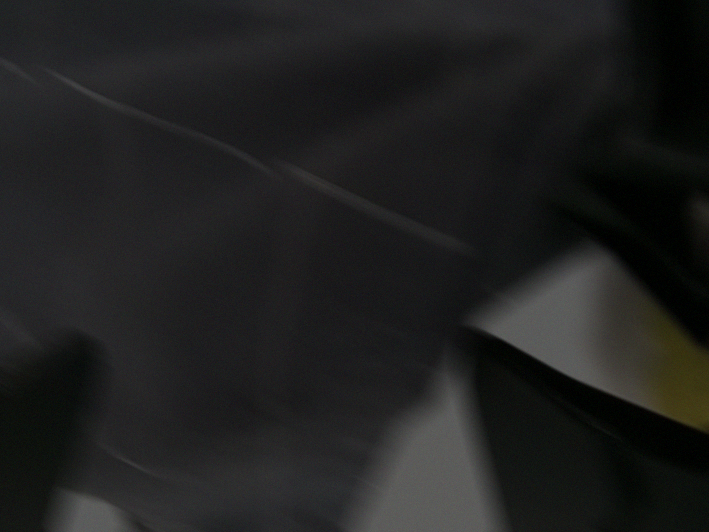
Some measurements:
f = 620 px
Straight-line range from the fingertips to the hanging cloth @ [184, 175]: 5 inches.
